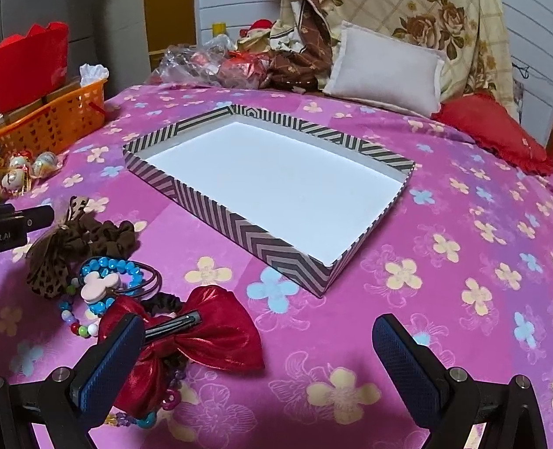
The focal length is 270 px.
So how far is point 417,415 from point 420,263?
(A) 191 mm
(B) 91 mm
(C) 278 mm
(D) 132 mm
A
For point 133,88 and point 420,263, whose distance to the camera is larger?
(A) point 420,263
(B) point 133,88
B
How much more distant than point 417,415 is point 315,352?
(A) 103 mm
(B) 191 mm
A
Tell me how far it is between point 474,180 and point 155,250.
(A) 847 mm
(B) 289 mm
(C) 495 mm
C
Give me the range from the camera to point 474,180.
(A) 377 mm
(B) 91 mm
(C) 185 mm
A
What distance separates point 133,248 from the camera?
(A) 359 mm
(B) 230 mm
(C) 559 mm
B
